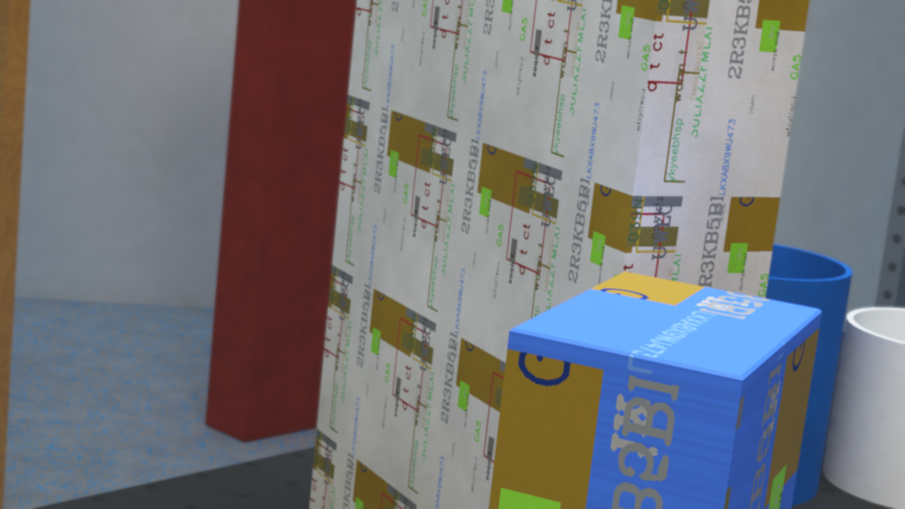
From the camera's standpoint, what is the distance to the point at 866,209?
4253mm

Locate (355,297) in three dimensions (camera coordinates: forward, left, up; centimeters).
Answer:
(68.0, 3.9, -1.7)

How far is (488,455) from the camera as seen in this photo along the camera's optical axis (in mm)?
591

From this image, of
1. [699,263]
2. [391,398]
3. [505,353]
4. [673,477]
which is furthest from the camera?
[391,398]

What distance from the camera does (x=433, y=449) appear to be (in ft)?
2.050

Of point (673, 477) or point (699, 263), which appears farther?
point (699, 263)

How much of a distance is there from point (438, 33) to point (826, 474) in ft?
1.199

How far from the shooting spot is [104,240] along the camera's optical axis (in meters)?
3.908

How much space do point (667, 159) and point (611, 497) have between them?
5.20 inches

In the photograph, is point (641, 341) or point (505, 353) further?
point (505, 353)

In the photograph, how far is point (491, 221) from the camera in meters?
0.587

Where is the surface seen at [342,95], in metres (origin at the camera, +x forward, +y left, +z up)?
(3.057, 0.198, 0.286)

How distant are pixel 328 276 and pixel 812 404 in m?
2.360

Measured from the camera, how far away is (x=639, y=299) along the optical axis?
0.475 meters

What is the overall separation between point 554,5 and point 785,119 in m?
0.083

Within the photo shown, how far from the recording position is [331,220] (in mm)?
3107

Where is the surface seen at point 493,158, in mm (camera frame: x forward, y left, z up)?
(586, -14, 33)

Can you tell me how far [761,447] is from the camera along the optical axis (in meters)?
0.443

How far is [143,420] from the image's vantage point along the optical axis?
313.7 centimetres

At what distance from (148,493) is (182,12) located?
3.190 meters

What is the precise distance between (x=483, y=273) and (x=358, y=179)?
10.4 centimetres

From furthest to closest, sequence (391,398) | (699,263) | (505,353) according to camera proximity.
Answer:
(391,398), (505,353), (699,263)
